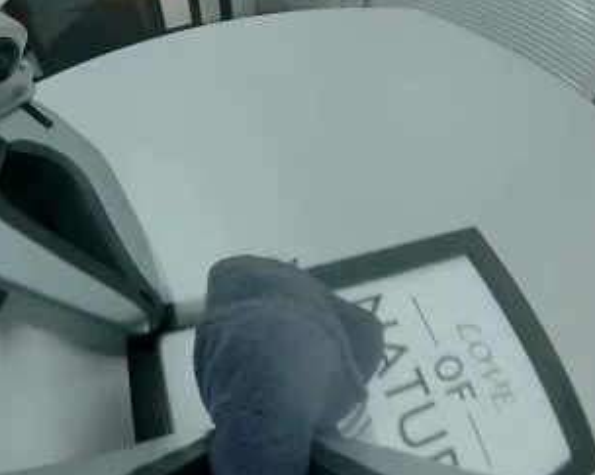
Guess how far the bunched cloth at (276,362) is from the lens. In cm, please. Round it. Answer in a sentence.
Measured from the camera, the bunched cloth at (276,362) is 8 centimeters away.
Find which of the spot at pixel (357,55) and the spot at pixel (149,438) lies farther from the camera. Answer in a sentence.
Of the spot at pixel (357,55) and the spot at pixel (149,438), the one farther from the camera is the spot at pixel (357,55).
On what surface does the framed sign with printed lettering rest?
The framed sign rests on a white table.
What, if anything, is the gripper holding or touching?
A bunched, grey-blue cloth
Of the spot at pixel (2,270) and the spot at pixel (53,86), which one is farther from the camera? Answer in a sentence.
Comparing how far the spot at pixel (53,86) and the spot at pixel (2,270) are from the camera, the farther is the spot at pixel (53,86).
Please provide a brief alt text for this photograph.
Gripper with bunched cloth above a framed sign on a white table
